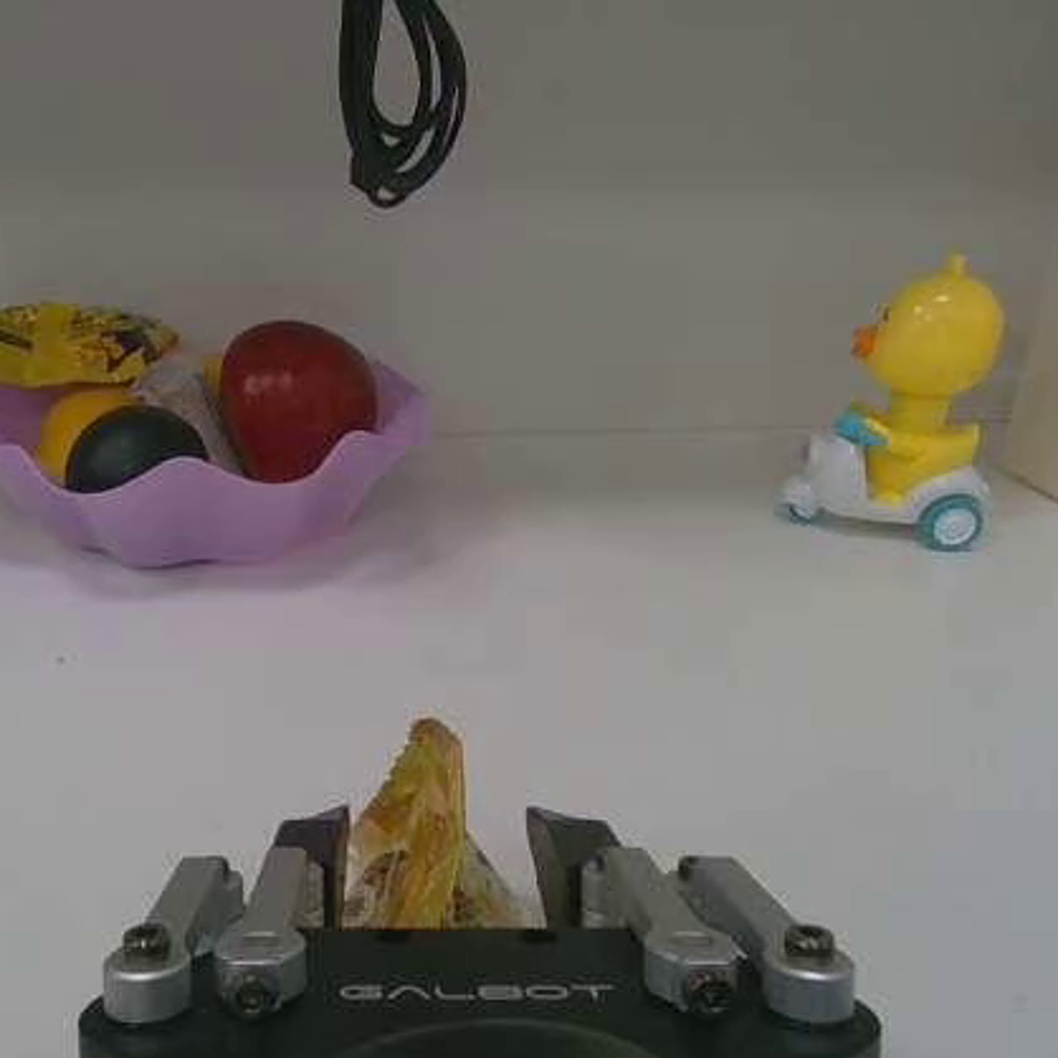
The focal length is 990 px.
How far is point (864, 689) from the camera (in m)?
0.338
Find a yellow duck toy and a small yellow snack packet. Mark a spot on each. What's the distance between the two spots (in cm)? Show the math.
Yellow duck toy: at (930, 348), depth: about 41.8 cm
Small yellow snack packet: at (31, 342), depth: about 45.7 cm
Difference across the image: about 39.6 cm
Depth difference = 45.7 - 41.8 = 3.9 cm
Distance = sqrt(difference across the image^2 + depth difference^2) = sqrt(39.6^2 + 3.9^2) = 39.8 cm
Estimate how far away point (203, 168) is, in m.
0.514
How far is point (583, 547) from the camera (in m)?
0.444
